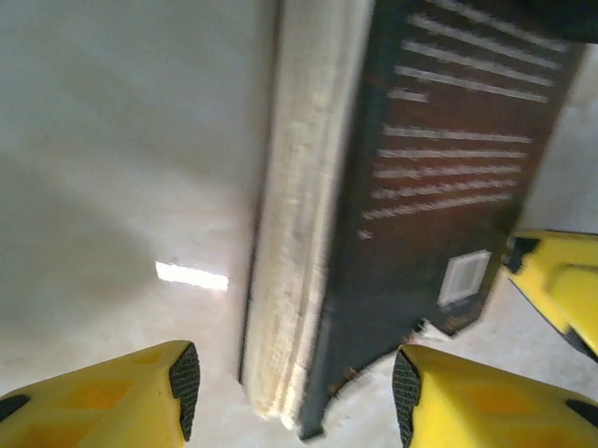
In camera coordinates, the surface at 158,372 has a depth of 73 mm.
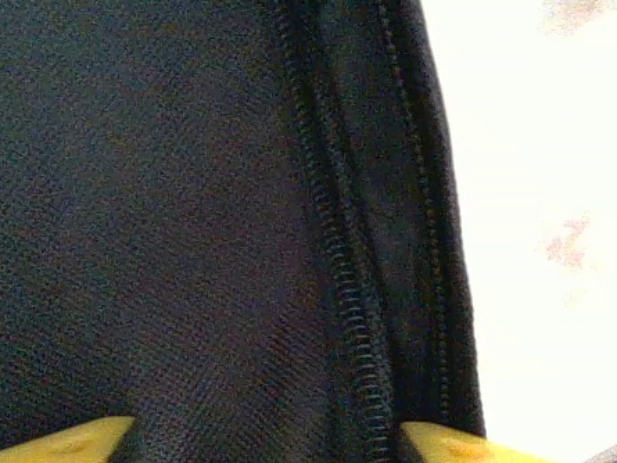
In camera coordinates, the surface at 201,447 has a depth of 95 mm.
